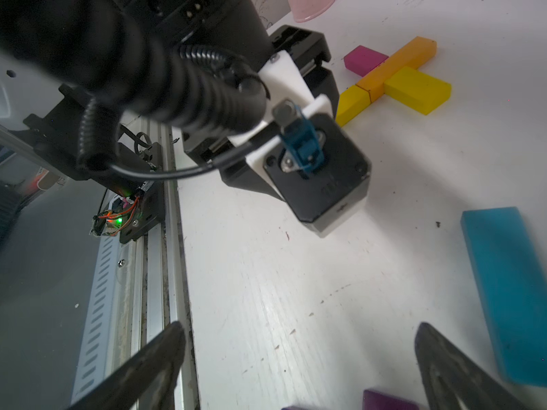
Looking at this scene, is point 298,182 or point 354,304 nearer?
point 298,182

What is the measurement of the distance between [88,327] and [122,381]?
29.3 centimetres

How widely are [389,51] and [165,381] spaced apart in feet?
1.230

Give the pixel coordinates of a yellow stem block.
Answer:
(351, 102)

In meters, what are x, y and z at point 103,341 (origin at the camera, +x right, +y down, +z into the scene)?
(-0.181, 0.137, 0.266)

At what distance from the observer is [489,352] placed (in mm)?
118

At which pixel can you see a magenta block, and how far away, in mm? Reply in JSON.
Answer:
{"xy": [365, 60], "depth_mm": 284}

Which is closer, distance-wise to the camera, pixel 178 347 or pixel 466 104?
pixel 178 347

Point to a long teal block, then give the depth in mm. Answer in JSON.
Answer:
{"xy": [519, 298], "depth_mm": 114}

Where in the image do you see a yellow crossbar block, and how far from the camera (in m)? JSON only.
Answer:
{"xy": [417, 90], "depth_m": 0.217}

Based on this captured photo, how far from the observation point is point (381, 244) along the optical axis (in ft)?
0.575

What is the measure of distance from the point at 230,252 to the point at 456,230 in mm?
200

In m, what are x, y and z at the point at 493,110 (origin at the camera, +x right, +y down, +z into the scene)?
(0.193, -0.077, 0.183)

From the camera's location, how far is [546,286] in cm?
11.0

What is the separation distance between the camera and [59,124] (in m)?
0.285

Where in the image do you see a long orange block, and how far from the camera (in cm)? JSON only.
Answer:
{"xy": [398, 63], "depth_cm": 24.9}

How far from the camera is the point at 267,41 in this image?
0.450ft

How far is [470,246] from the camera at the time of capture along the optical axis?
138 mm

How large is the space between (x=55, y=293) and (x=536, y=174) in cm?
56.5

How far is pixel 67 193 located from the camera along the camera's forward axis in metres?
0.566

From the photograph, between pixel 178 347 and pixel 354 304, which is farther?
pixel 354 304

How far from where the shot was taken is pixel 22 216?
0.628 metres
